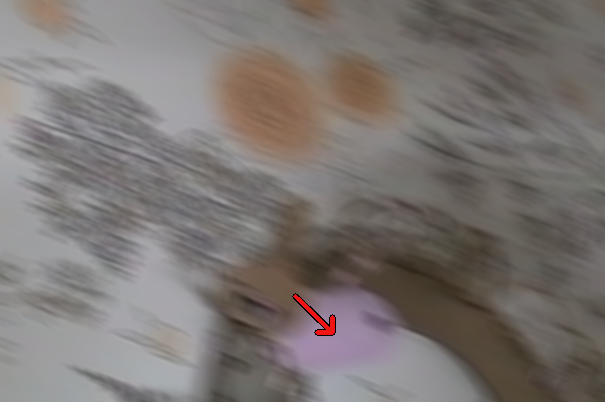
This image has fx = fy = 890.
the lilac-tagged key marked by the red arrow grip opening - 22 mm
